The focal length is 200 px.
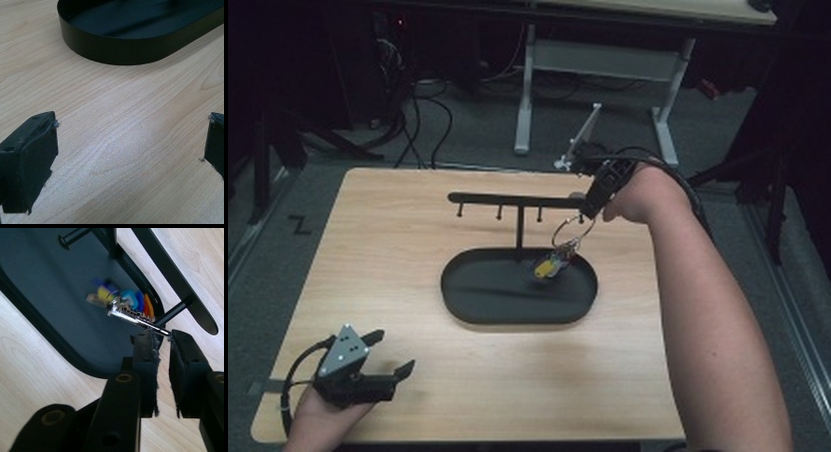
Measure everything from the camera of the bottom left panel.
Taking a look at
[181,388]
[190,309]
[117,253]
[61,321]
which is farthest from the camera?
[61,321]

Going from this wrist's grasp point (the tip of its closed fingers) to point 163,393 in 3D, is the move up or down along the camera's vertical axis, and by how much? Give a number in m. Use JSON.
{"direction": "down", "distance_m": 0.080}

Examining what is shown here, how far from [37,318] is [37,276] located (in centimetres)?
6.0

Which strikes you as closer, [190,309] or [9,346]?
[190,309]

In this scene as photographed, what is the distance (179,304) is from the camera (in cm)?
11.8

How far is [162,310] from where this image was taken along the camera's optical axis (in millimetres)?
302

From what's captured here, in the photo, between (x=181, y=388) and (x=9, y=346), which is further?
(x=9, y=346)

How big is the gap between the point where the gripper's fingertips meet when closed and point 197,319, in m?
0.029

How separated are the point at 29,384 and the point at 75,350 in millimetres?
86

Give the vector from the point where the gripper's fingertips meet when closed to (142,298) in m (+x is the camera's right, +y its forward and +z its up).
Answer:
(0.019, 0.195, 0.069)

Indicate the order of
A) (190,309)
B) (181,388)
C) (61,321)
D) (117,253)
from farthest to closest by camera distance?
(61,321) > (117,253) > (190,309) > (181,388)

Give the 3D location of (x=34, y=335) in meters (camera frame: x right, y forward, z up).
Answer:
(-0.111, 0.320, 0.006)

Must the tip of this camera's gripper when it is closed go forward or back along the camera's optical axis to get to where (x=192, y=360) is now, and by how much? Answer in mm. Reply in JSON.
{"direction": "back", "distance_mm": 33}

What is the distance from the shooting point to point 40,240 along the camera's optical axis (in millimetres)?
304

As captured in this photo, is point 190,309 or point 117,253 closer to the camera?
point 190,309

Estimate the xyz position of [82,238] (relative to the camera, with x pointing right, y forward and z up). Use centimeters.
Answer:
(-4.1, 29.9, 14.5)

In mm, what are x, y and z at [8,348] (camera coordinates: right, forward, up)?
(-148, 324, -12)

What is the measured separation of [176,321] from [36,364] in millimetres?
224

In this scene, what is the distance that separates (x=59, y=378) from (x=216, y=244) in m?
0.319

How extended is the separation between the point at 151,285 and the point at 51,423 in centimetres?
27.6

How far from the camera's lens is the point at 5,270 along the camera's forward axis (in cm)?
31.1

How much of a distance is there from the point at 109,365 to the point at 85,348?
0.149 ft

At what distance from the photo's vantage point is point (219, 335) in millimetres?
306

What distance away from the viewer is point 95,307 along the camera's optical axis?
31.0cm

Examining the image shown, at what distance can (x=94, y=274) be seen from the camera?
0.999ft

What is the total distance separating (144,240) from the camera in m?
0.121

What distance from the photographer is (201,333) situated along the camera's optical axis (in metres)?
0.307
